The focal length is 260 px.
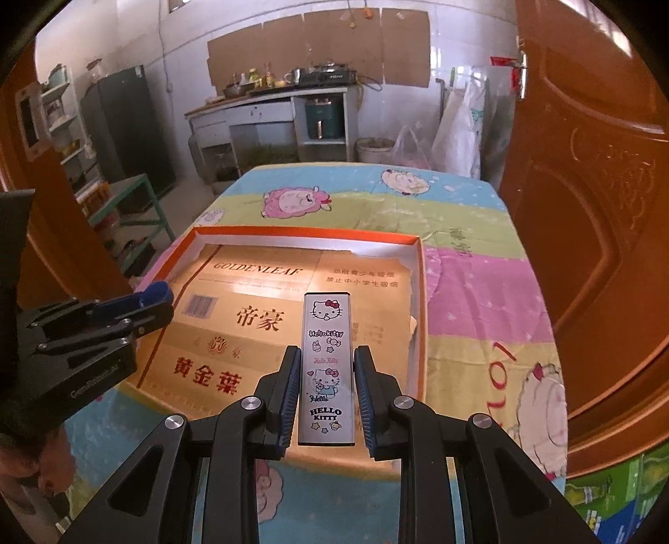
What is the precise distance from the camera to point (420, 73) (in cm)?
128.7

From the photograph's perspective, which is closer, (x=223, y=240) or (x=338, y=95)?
(x=223, y=240)

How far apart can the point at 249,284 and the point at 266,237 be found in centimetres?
6.8

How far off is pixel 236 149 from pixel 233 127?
179 millimetres

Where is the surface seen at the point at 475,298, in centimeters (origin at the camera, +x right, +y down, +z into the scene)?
(15.5, 1.3, 24.5)

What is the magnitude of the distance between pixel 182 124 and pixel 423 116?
7.388 ft

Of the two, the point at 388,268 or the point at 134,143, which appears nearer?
the point at 388,268

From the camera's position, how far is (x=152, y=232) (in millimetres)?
1373

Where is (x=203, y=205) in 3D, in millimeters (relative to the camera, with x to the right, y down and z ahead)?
(-1010, -649, 1817)

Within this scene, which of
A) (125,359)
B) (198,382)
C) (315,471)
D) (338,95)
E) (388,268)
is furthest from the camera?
(338,95)

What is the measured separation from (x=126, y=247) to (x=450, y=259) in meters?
1.908

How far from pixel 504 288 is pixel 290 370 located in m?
0.267

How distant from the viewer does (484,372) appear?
190 mm

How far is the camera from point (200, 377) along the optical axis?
0.207 meters

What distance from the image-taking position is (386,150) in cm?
148.1

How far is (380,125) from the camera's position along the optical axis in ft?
5.319

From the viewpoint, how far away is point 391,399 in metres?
0.077

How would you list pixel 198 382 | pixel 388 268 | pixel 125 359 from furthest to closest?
pixel 388 268
pixel 198 382
pixel 125 359

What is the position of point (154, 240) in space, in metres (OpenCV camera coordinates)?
(-1.280, -0.333, 1.545)

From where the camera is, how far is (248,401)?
7.4cm

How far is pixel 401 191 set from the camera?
405 millimetres

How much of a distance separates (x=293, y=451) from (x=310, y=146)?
1749 mm
